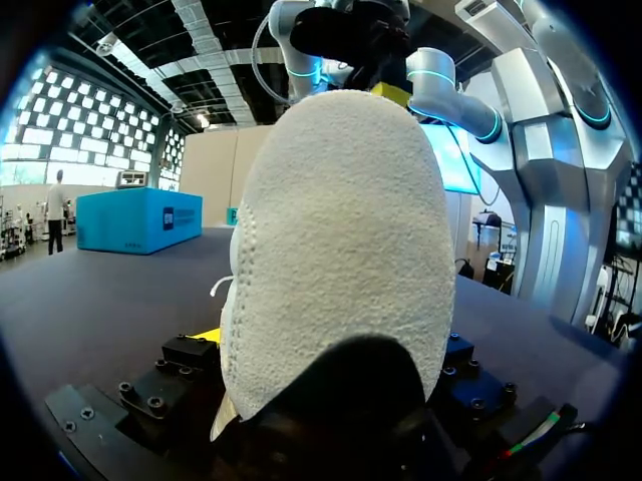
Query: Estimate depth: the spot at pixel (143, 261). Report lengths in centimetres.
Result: Maybe 29.4 centimetres.
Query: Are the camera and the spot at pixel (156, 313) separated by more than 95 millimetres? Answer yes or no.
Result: Yes.
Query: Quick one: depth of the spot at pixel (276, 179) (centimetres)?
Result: The depth is 4.8 centimetres.
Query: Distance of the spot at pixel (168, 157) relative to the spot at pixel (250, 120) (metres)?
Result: Just about 2.655 metres.
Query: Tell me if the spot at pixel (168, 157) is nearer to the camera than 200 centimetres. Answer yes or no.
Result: No.
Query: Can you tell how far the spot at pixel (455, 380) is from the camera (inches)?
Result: Close to 2.0 inches.
